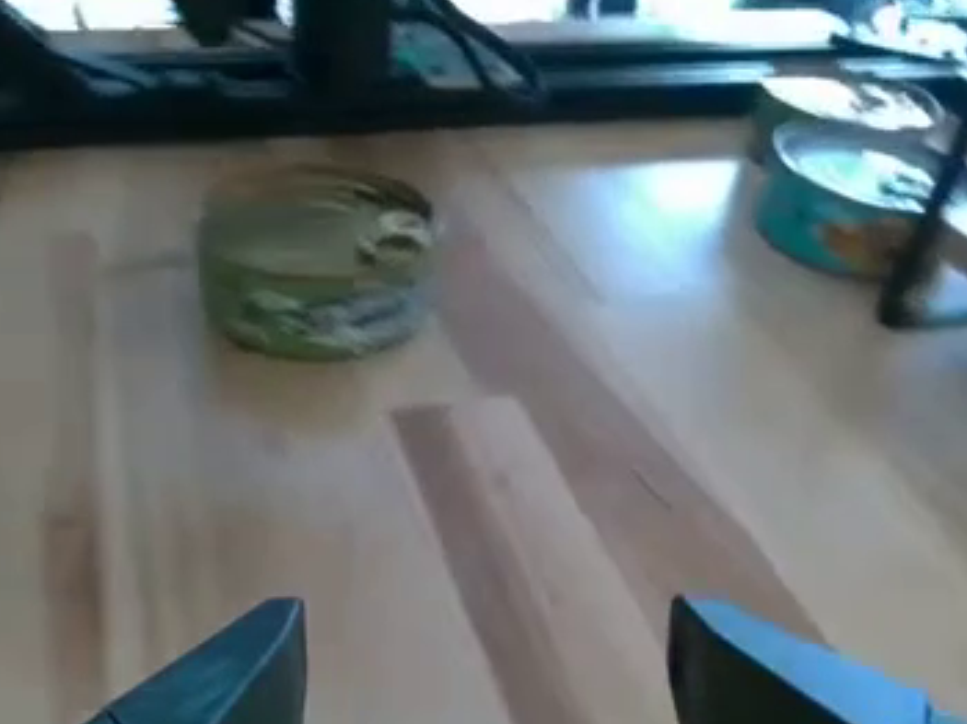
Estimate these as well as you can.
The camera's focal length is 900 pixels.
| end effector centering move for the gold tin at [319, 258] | left: 4.3 cm, then up: 2.0 cm |
